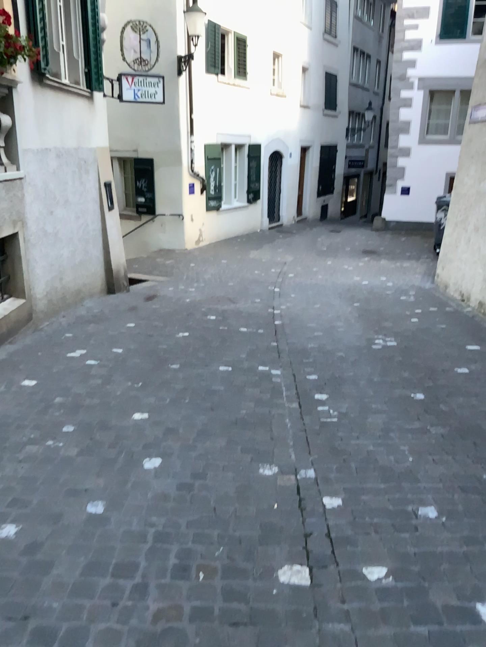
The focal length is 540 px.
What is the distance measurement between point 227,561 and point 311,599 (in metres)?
0.35

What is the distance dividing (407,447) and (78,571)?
1.90 meters

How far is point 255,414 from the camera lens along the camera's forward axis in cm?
358

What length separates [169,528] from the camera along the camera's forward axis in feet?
7.32

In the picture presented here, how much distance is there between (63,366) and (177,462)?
74.6 inches

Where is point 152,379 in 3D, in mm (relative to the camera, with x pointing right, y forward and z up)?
(-694, 4168, -484)

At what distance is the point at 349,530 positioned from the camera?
226 centimetres

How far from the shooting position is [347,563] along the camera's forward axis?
205 cm

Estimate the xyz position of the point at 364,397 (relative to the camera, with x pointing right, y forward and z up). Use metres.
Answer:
(0.89, 3.94, -0.59)

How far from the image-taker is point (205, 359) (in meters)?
4.78

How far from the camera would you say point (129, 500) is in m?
2.43

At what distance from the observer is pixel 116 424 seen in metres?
3.28

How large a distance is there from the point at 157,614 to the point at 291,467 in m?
1.22

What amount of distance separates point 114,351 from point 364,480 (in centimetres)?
282

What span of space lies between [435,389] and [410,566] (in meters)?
2.23

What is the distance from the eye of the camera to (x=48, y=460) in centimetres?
278

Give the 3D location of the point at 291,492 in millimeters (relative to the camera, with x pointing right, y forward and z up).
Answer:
(233, 2570, -839)

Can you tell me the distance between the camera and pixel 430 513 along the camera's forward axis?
7.81 ft
